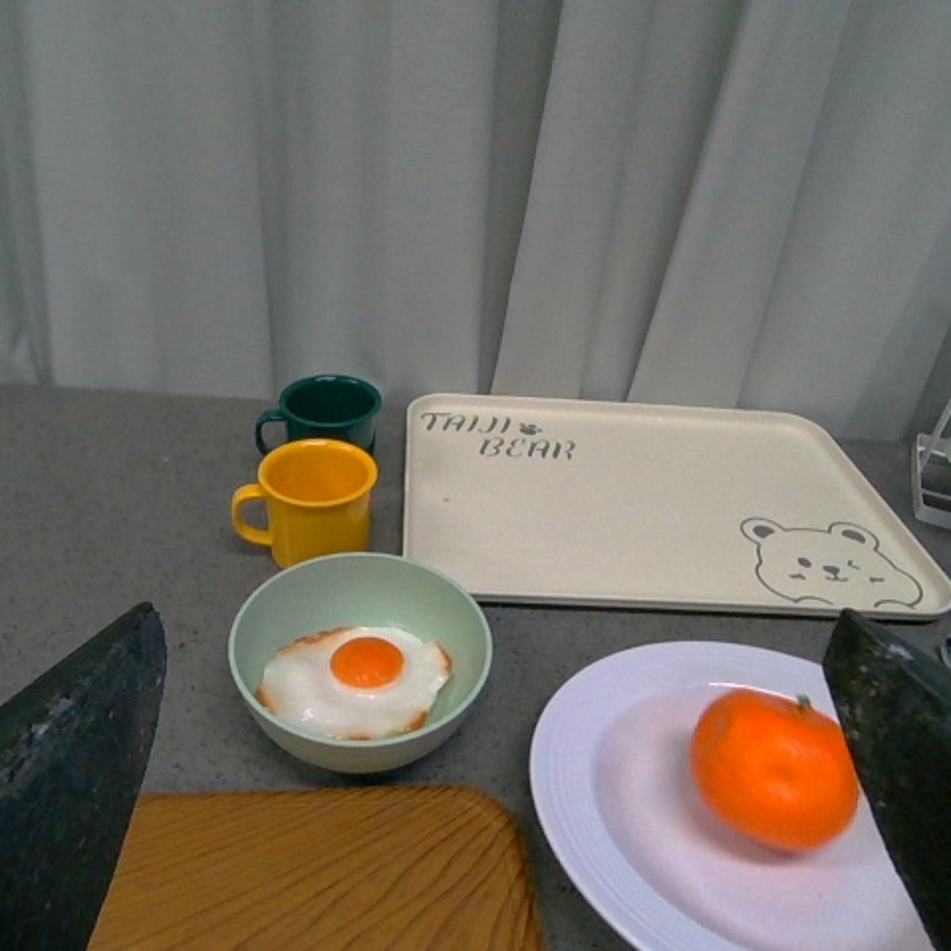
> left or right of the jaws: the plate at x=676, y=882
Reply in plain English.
Compared with the jaws, the plate at x=676, y=882 is off to the right.
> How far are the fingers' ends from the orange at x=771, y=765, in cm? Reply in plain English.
The Euclidean distance from the gripper fingertips to the orange at x=771, y=765 is 31cm.
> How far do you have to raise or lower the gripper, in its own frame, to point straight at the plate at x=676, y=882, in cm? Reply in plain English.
The TCP, moving up or down in the end effector's frame to center on the plate at x=676, y=882, needs to go 27cm down.
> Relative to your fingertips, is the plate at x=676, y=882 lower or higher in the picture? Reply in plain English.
The plate at x=676, y=882 is lower in the picture.
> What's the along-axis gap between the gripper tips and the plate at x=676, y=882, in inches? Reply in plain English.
Moving straight along its axis, the tool tip reaches the level of the plate at x=676, y=882 after 6in.
